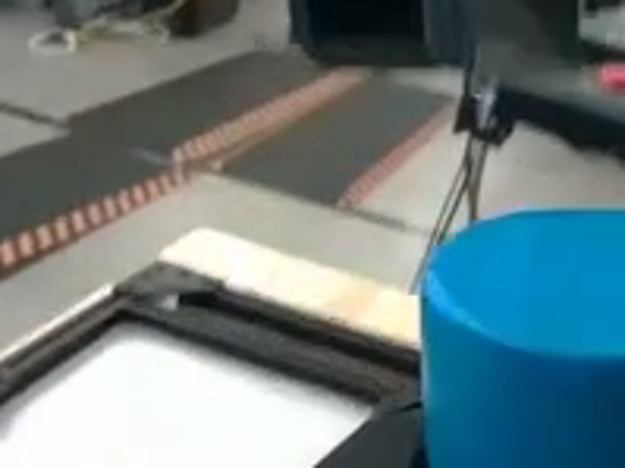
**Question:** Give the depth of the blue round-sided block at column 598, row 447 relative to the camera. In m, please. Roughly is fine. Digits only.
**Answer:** 0.07

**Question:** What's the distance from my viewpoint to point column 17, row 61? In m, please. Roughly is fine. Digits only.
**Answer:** 3.80

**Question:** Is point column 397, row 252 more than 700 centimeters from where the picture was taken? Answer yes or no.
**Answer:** No

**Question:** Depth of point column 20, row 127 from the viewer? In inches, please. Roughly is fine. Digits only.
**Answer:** 129

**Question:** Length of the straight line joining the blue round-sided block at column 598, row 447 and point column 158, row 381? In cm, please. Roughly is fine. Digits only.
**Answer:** 66

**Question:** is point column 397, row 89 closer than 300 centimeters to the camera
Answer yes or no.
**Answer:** No

